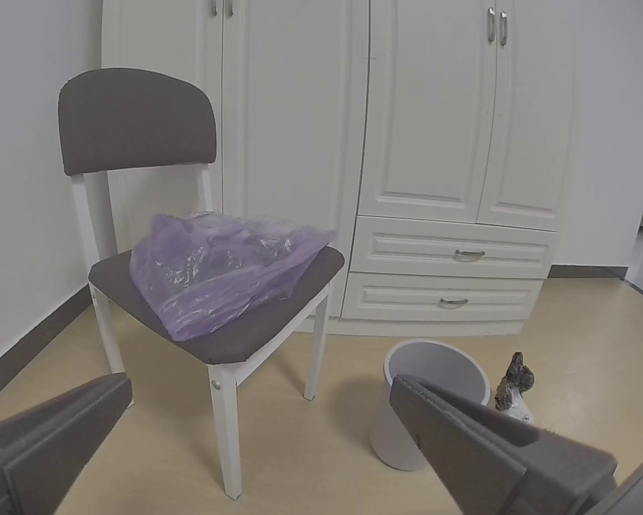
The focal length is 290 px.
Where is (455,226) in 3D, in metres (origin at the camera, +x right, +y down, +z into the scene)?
(0.426, -0.093, 0.889)

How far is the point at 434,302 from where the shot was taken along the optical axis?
3.294 ft

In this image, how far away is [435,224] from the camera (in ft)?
2.893

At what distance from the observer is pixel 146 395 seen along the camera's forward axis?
0.647 meters

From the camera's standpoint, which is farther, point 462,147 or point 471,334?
point 471,334

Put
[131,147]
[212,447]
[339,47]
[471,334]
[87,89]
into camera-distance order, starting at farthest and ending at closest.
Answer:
1. [471,334]
2. [339,47]
3. [212,447]
4. [131,147]
5. [87,89]

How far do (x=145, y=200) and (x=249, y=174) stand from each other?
0.350 metres

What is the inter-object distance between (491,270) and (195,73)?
1.130 m

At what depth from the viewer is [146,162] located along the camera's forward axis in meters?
0.491

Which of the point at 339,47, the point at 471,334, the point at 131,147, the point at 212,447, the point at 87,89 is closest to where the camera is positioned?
the point at 87,89

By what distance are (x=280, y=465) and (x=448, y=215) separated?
0.818 m

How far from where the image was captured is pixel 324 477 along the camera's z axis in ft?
1.823

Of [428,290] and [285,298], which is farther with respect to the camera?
[428,290]

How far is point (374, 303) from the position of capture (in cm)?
98.7

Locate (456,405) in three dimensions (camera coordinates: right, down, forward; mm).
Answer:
(40, 42, 77)

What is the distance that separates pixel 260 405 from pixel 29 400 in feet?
2.183

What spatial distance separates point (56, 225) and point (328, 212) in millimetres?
931

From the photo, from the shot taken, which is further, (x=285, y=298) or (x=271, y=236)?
(x=271, y=236)

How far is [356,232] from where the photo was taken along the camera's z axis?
87.4 centimetres

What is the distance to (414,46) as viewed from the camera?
670mm

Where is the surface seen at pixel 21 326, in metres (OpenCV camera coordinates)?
(-0.899, 0.239, 0.570)

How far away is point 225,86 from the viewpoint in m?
0.670

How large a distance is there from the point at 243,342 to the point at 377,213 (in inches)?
25.19
